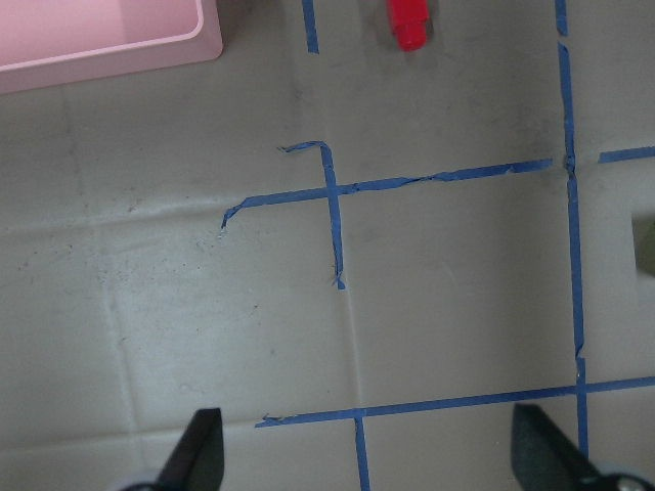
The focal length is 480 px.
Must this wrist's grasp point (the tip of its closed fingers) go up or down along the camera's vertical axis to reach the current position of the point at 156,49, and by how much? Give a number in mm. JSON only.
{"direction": "up", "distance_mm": 215}

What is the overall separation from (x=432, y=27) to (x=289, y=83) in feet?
0.486

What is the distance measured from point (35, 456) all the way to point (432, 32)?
2.054 feet

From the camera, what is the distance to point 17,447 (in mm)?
535

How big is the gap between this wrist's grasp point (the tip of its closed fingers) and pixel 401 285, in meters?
0.342

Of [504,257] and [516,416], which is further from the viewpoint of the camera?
[504,257]

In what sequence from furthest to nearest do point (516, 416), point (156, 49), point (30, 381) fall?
point (30, 381)
point (156, 49)
point (516, 416)

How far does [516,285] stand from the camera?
1.616 feet

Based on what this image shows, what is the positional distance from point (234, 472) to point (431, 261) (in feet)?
1.050

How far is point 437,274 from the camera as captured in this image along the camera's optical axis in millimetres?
493

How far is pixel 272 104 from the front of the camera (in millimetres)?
472

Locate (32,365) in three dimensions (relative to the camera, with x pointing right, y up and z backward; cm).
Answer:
(-32.6, -13.2, -52.0)

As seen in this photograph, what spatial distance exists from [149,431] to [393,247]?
337 millimetres

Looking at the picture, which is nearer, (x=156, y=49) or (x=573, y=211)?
(x=156, y=49)

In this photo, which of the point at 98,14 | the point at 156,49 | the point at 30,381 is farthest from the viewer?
the point at 30,381

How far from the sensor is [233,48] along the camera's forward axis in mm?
465

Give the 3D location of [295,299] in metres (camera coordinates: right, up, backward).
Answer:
(-0.036, -0.057, -0.501)

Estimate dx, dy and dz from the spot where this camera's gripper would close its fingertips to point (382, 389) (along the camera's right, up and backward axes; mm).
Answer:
(45, -97, -353)

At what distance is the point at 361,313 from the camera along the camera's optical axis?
50.1 cm

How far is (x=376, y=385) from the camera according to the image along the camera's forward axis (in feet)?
1.681

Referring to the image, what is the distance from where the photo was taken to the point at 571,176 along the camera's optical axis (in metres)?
0.475

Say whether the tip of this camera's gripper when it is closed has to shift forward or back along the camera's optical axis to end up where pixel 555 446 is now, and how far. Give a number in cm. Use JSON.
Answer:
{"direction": "back", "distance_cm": 4.2}

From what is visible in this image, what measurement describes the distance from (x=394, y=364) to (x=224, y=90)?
33.2 centimetres

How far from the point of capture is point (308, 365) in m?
0.511

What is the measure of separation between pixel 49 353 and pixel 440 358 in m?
0.423

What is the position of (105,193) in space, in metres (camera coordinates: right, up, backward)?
(-0.230, 0.053, -0.490)

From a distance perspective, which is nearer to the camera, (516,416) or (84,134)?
(516,416)
